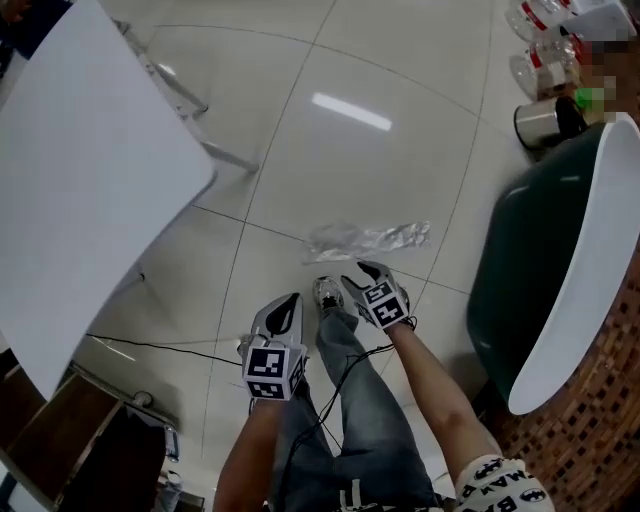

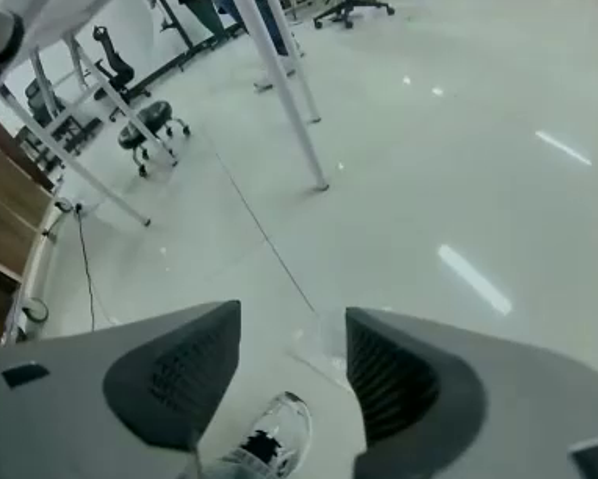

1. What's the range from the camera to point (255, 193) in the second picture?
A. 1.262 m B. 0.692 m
B. 0.692 m
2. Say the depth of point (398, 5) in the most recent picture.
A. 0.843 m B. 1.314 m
B. 1.314 m
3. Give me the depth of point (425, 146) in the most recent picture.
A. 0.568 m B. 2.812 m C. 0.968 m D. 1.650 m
A. 0.568 m
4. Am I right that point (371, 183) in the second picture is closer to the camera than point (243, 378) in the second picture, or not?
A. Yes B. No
B. No
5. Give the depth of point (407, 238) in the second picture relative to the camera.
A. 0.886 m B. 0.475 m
B. 0.475 m
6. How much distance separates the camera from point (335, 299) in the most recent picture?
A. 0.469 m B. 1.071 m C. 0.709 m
A. 0.469 m
